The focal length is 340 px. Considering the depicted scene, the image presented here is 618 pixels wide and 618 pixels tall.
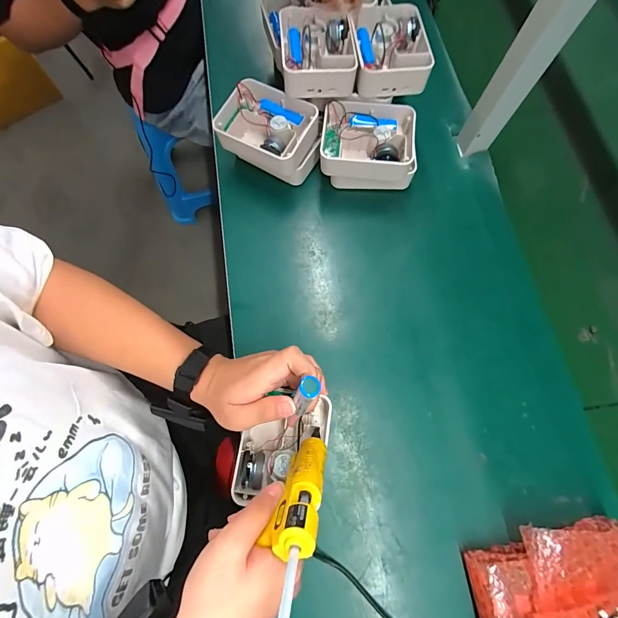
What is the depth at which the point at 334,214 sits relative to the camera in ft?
1.712

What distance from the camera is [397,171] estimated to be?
18.20 inches

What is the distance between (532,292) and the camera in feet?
1.622

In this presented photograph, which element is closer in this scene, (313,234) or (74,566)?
(74,566)

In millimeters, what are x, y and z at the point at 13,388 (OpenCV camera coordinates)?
(-229, 61, 265)

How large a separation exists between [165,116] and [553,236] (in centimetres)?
87.7

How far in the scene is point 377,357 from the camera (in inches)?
18.33

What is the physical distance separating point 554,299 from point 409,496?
0.352 metres

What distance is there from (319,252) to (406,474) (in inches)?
12.63

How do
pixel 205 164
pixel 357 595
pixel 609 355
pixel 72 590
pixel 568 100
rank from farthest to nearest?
1. pixel 205 164
2. pixel 568 100
3. pixel 609 355
4. pixel 357 595
5. pixel 72 590

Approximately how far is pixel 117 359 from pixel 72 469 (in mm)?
123

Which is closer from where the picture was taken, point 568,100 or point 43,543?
point 43,543

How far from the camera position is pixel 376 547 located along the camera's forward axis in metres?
0.397

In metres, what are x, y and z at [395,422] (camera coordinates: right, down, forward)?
(0.113, 0.147, 0.437)

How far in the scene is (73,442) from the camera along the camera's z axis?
0.307 metres

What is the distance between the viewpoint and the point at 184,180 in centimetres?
142.1

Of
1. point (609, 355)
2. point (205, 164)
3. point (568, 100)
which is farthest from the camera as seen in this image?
point (205, 164)

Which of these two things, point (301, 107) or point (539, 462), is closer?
point (539, 462)

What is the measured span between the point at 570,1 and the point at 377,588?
663 mm

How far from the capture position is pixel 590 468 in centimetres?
41.4

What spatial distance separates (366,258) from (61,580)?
47.1 cm

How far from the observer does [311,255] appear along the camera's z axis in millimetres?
501

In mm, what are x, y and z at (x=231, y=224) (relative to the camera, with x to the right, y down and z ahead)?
(-119, -133, 522)
